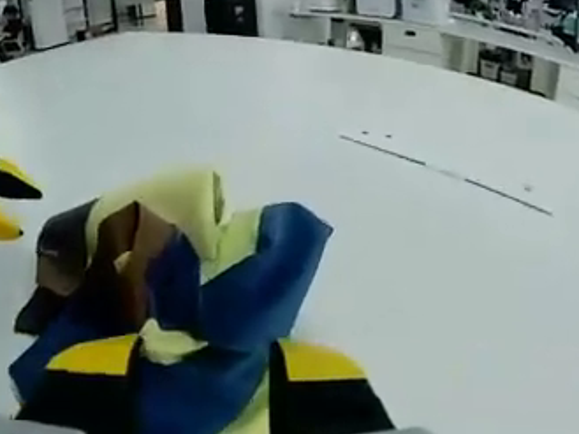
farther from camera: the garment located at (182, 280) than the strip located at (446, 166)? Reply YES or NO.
NO

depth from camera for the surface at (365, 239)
approx. 30.3 cm

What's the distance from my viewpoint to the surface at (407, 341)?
approx. 22.0 cm

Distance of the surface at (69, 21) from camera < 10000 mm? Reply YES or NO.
YES

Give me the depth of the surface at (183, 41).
approx. 121.6 cm

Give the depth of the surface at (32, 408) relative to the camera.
approx. 6.3 cm

